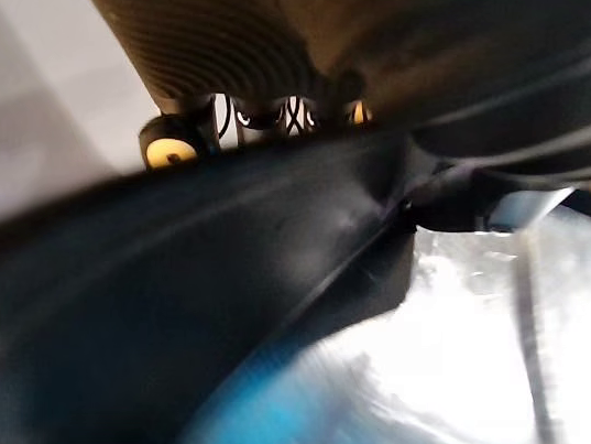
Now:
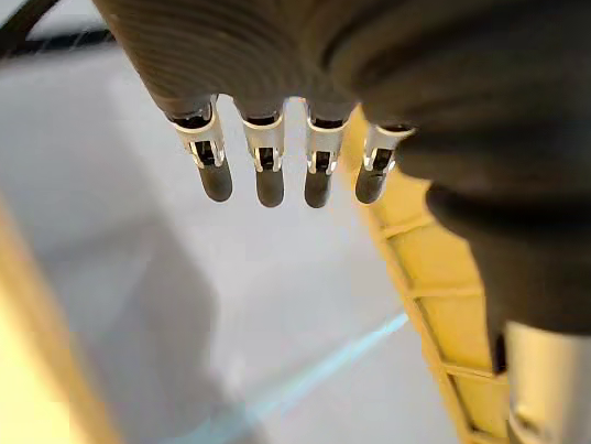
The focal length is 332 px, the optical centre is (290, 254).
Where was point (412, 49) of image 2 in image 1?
on the gripper
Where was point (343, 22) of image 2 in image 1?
on the gripper
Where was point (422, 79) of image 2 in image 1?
on the gripper
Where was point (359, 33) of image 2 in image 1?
on the gripper
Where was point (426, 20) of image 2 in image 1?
on the gripper
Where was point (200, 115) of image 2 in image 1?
on the gripper
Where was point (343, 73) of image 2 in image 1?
on the gripper
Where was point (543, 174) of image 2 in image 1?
on the gripper
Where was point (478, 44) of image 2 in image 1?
on the gripper
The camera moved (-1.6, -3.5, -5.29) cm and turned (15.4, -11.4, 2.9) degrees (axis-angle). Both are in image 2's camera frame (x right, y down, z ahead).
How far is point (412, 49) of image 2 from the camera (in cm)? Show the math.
Same point in image 1: it moves with the camera, so can't triangulate
Estimated depth ≈ 4.6 cm
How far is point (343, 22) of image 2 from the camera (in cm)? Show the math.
Same point in image 1: it moves with the camera, so can't triangulate
Estimated depth ≈ 4.6 cm
